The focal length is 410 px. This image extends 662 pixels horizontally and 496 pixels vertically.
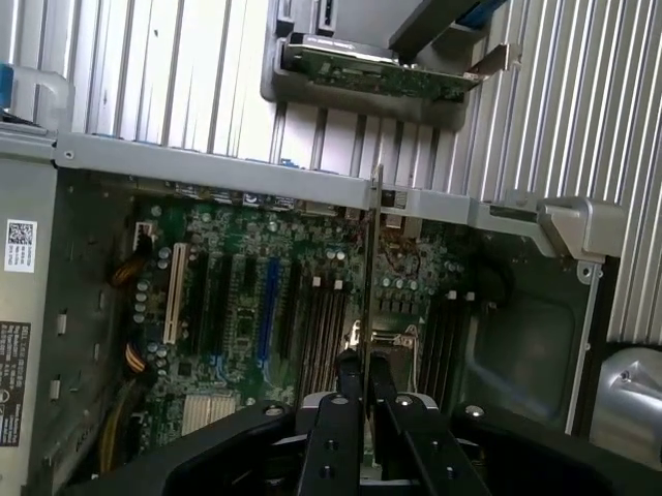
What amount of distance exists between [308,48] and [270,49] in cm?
7.9

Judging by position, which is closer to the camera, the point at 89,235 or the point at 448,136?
the point at 89,235

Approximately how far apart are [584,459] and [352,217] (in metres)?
0.30

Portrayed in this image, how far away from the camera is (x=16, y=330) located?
0.661ft

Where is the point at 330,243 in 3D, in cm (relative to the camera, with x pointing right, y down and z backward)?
(0.0, -0.9, -38.3)

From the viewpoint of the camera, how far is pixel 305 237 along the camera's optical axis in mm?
378

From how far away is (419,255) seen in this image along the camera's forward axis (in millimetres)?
404

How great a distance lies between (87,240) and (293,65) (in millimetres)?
206

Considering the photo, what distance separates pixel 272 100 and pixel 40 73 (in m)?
0.19

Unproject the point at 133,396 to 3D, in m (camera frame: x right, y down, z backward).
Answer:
(-0.138, 0.101, -0.283)

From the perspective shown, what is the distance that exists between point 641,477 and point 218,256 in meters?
0.33

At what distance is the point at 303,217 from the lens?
1.235ft

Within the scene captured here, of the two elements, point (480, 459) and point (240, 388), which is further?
point (240, 388)

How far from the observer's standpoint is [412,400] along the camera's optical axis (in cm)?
11.4

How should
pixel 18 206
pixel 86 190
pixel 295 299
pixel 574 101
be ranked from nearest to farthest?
1. pixel 18 206
2. pixel 86 190
3. pixel 295 299
4. pixel 574 101

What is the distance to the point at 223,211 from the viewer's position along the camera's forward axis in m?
0.36

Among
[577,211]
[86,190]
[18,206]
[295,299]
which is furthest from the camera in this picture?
[295,299]

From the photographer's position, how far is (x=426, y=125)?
16.22 inches

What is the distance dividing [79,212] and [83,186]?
0.01 m

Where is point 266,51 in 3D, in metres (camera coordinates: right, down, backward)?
(-0.058, -0.183, -0.366)

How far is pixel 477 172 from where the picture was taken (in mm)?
427

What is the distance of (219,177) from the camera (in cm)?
21.2

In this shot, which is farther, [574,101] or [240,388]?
[574,101]
